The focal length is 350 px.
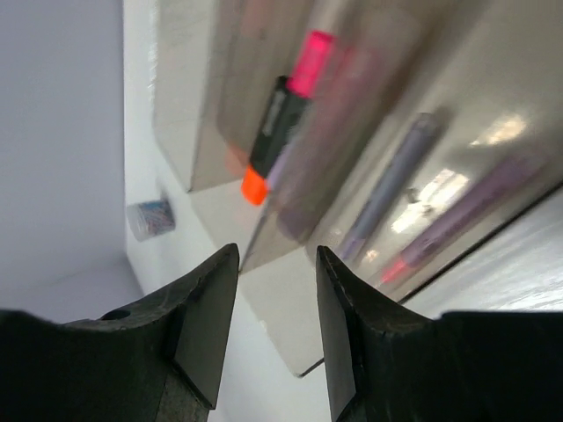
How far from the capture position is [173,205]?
1.702ft

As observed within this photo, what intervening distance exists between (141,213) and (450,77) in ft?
1.53

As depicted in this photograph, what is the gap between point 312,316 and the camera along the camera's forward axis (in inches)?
9.54

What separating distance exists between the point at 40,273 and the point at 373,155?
100.1 centimetres

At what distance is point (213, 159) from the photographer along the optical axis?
0.847ft

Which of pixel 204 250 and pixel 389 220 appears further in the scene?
pixel 204 250

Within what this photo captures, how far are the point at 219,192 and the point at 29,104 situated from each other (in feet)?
1.34

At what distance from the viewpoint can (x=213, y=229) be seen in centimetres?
26.2

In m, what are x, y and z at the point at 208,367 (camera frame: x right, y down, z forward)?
(-0.023, 0.045, 0.099)

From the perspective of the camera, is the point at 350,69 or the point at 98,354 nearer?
the point at 98,354

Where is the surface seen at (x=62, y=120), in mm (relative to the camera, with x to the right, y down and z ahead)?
(-362, -142, 547)

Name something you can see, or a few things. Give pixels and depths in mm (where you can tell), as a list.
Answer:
- marker (274, 132): 231 mm
- grey-purple pen (396, 181): 185 mm
- tray (190, 105)

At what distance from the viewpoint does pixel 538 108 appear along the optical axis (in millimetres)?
125

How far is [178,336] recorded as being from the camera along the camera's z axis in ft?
0.24

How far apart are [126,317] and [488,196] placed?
146 millimetres

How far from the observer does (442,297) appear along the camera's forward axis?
0.18 meters

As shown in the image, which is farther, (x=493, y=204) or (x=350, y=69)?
(x=350, y=69)

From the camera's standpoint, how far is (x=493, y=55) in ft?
0.43
